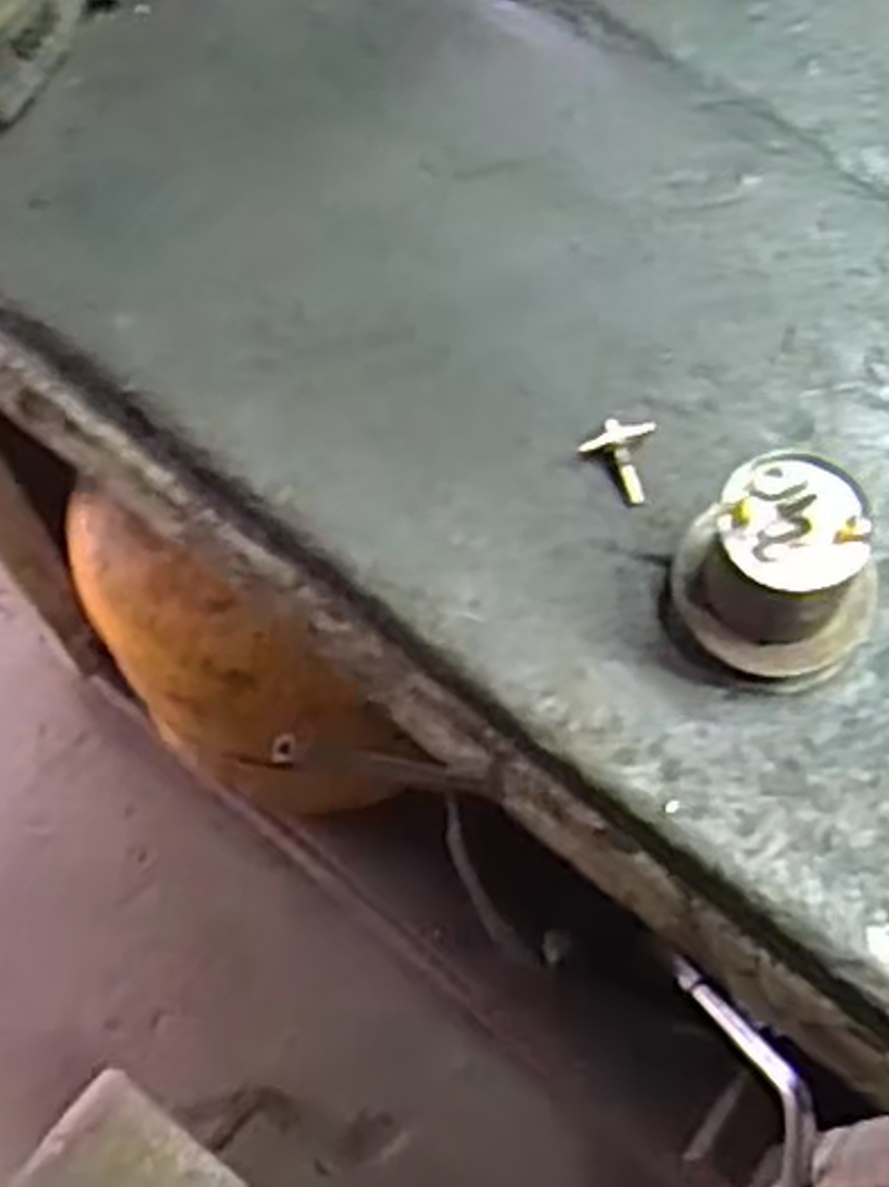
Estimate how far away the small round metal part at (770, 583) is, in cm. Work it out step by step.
Opposite edges: (780, 450), (780, 687)
Actual size ≈ 8.5 cm
Size in the image = 687 − 450 = 237 px
Focal length ≈ 1440 px
Depth = focal length × actual size / size in the image = 1440 × 8.5 / 237 = 51.6 cm
